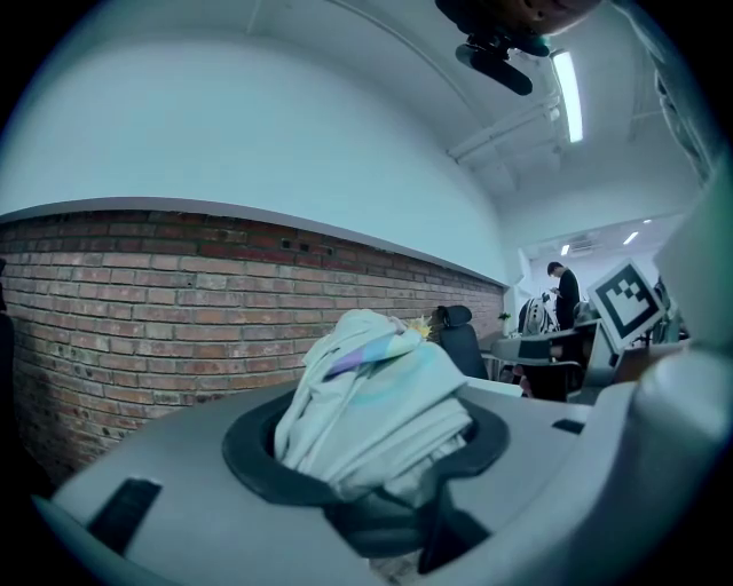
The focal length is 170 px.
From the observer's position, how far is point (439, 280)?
1.30 meters

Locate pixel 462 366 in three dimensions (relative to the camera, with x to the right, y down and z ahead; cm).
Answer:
(61.4, 47.6, 98.6)

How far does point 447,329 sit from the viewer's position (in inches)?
42.95

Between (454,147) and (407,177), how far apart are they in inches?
53.88

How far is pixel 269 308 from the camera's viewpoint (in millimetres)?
605

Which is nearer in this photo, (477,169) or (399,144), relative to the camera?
(399,144)

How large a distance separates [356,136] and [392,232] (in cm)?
59.8

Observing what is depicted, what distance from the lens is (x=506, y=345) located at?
0.17 m

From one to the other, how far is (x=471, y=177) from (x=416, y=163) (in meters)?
1.53

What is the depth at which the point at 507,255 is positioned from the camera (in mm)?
2539

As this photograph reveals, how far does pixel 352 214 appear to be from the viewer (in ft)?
2.28

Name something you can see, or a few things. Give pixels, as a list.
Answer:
- crumpled fabric (372, 395)

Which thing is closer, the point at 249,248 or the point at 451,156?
the point at 249,248

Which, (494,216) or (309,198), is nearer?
(309,198)

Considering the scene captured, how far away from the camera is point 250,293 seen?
570mm

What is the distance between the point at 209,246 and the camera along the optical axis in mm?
489

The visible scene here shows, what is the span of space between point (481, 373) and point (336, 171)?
1565mm

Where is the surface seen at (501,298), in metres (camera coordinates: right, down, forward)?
(2.245, 0.083, 2.477)
